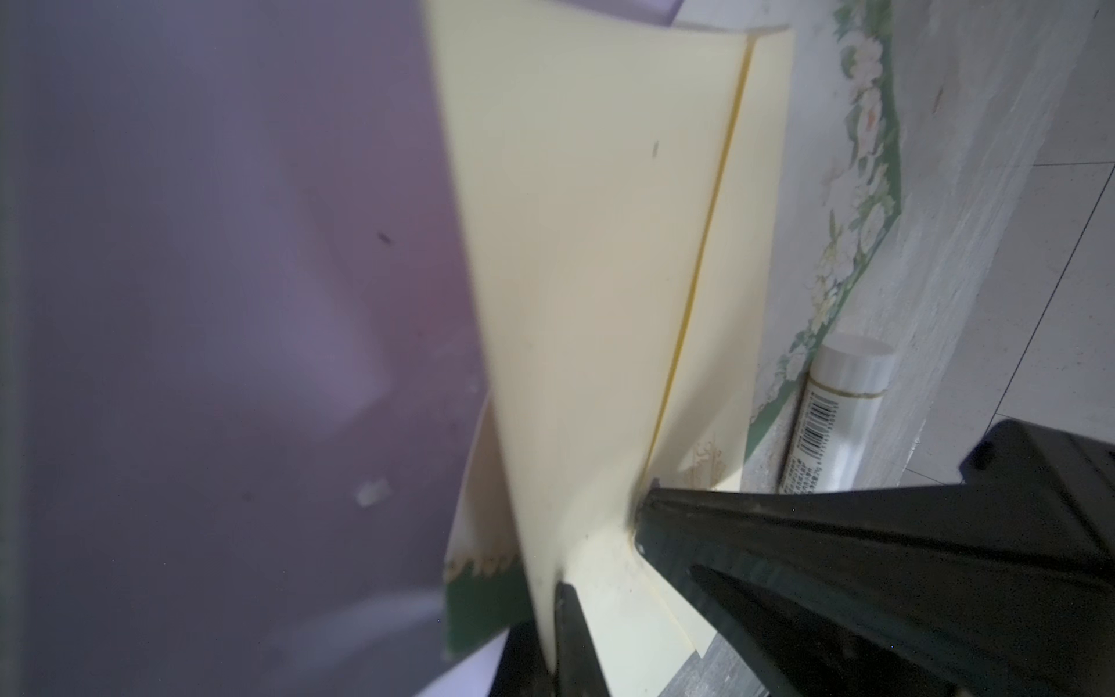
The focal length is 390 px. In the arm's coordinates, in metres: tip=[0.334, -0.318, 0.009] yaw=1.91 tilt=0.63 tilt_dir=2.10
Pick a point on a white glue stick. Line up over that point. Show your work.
White glue stick: pixel (853, 361)
Where the gripper would land: (532, 594)
Error right in the image ≈ 0.141 m
Error up in the image ≈ 0.032 m
Image right, in the arm's axes = (cos(yaw), sin(yaw)) = (cos(1.91), sin(1.91)) = (-0.333, 0.943)
Image up, in the arm's axes = (-sin(yaw), cos(yaw)) = (-0.943, -0.333)
Move = error right × image right + error up × image up = 0.141 × (-0.333, 0.943) + 0.032 × (-0.943, -0.333) = (-0.077, 0.122) m
Goal = tip + move = (0.334, -0.318) + (-0.077, 0.122) = (0.257, -0.196) m
Length of the move = √((-0.077)² + 0.122²) = 0.144 m
Lined up to begin with (within 0.02 m)? 0.144 ≥ 0.02, so no
